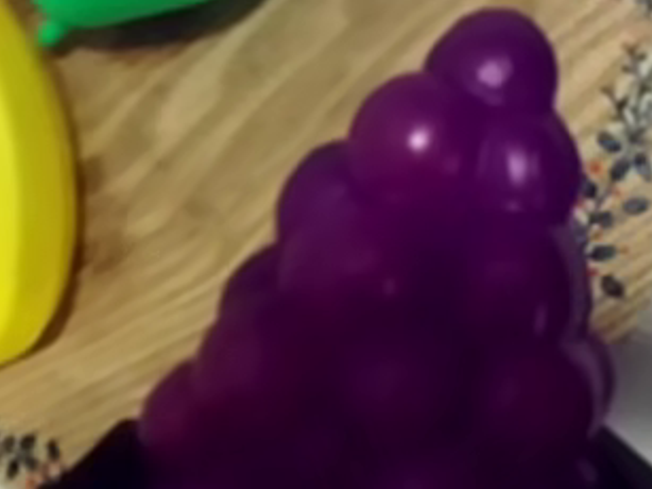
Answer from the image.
Seen from the camera, the spot at pixel x=207, y=24 lies at a depth of 26 cm.
The distance between the lens and the banana at pixel x=5, y=188 is 24 cm.
The distance from the camera to the spot at pixel x=619, y=381 is 24 cm.
The spot at pixel x=49, y=200 has a depth from the camera of 25 cm.
